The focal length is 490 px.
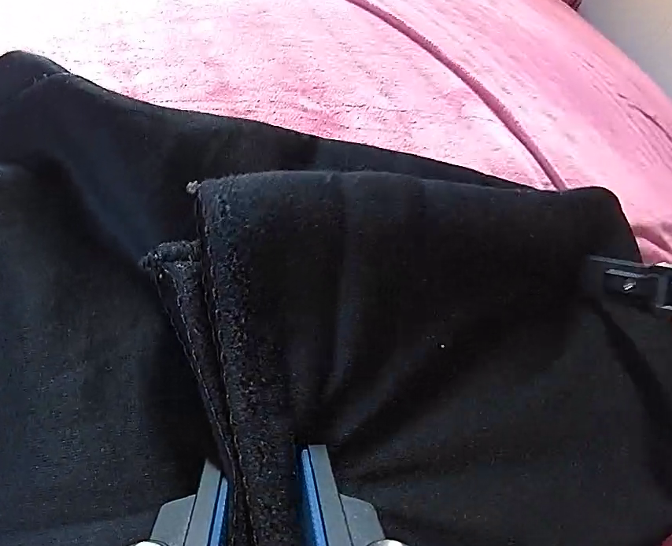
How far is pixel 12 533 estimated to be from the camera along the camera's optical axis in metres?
0.10

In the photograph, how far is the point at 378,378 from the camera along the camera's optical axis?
144 mm

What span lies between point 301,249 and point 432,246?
48 mm

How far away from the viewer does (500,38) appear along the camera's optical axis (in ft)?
1.68

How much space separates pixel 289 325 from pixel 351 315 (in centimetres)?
2.1

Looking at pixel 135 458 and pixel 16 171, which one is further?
pixel 16 171

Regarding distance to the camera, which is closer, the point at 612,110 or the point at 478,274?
the point at 478,274

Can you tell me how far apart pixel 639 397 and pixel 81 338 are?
23.4cm

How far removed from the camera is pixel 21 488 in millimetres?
114

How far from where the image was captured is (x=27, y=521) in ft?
0.36

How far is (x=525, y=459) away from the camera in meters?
0.16

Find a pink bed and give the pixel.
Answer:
(275, 16)

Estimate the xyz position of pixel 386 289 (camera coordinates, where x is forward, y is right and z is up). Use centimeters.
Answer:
(15.2, 1.6, -0.5)

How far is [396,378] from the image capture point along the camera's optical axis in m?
0.15

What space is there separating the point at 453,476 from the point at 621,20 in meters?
2.18

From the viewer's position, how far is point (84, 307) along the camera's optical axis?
0.491 ft

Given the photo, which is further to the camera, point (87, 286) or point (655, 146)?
point (655, 146)

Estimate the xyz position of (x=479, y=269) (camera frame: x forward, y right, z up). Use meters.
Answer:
(0.171, 0.052, 0.002)
